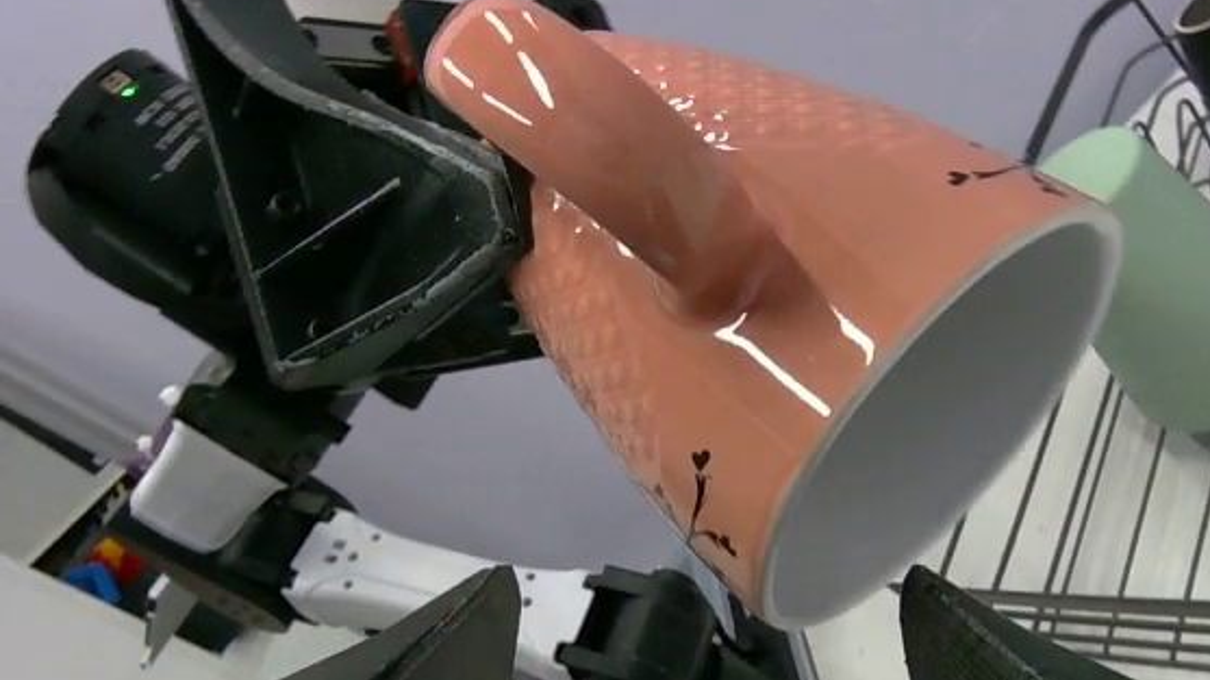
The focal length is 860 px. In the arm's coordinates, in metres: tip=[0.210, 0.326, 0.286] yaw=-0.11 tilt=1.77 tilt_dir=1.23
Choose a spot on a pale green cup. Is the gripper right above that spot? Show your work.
Pale green cup: at (1185, 290)
Spot straight below the gripper: below the image
Offset right in the image ≈ 0.106 m
Offset up in the image ≈ 0.214 m
Image right, in the arm's axes = (cos(yaw), sin(yaw)) = (cos(-0.11), sin(-0.11)) = (0.994, -0.110)
Image up, in the arm's axes = (-sin(yaw), cos(yaw)) = (0.110, 0.994)
Move = offset right * image right + offset up * image up = 0.106 * (0.994, -0.110) + 0.214 * (0.110, 0.994) = (0.129, 0.201) m
Goal = tip + move = (0.210, 0.326) + (0.129, 0.201) = (0.339, 0.527) m
Distance to move = sqrt(0.129^2 + 0.201^2) = 0.239 m
Lined up (within 0.02 m)? 0.239 >= 0.02, so no
